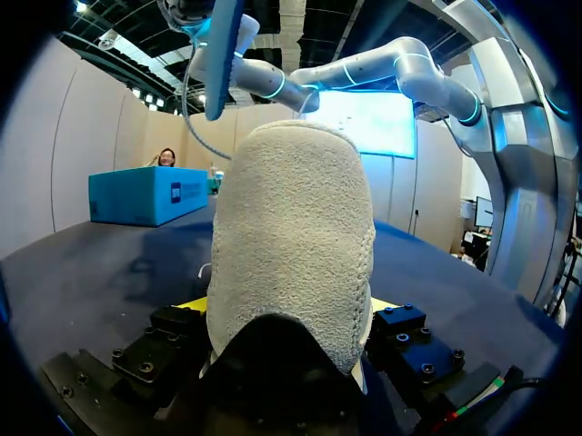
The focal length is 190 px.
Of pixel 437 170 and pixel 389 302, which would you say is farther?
pixel 437 170

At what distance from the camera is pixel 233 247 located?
0.235ft

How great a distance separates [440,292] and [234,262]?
0.794 feet

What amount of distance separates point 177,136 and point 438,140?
3.670 m

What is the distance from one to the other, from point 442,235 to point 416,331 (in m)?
2.910

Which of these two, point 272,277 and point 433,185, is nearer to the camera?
point 272,277

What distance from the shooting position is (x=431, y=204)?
2037 millimetres

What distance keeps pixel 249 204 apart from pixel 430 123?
2.928 m

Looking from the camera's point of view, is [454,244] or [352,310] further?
[454,244]

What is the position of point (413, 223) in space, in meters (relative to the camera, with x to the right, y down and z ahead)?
(1.599, 0.021, 2.118)

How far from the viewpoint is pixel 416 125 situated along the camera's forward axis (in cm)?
188.0

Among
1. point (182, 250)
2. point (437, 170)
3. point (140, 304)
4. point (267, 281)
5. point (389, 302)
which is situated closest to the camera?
point (267, 281)

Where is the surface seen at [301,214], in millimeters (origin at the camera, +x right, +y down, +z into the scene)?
(4, -3, 71)

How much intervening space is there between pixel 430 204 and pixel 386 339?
2704mm

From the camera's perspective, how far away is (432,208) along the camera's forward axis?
204.2 centimetres

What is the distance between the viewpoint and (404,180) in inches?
80.81

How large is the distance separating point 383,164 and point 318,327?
2309 millimetres

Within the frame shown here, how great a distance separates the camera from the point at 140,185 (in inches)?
13.47

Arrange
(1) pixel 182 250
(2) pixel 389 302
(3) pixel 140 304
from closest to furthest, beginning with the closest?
(3) pixel 140 304 → (2) pixel 389 302 → (1) pixel 182 250

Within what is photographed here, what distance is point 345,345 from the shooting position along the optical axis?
6.2cm

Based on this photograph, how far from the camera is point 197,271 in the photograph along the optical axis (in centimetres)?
21.1

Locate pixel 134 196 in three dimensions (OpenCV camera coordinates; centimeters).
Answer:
(-37.3, -6.2, 34.8)

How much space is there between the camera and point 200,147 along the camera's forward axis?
2.388 metres
